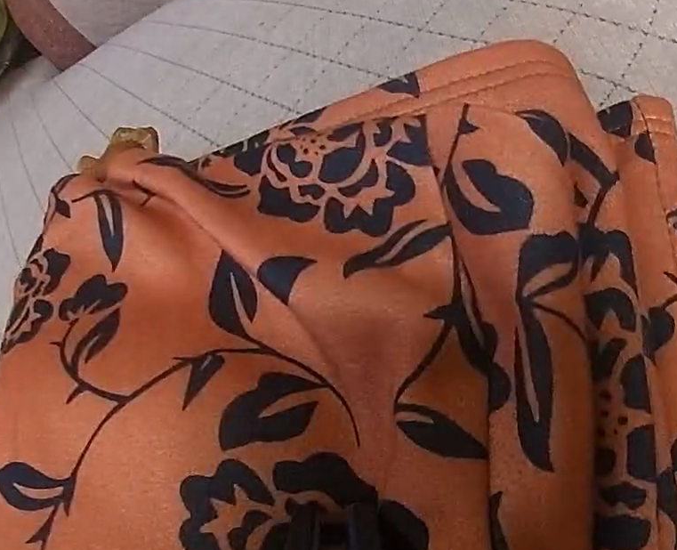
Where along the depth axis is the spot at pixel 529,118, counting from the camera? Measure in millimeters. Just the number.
117
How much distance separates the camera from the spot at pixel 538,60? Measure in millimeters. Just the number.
139
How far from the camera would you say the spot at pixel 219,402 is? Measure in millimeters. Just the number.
129
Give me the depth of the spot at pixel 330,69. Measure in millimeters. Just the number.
255
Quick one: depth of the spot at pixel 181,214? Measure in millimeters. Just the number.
178
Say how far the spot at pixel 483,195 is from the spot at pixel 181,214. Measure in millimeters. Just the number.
106
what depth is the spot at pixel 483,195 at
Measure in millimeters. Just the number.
110
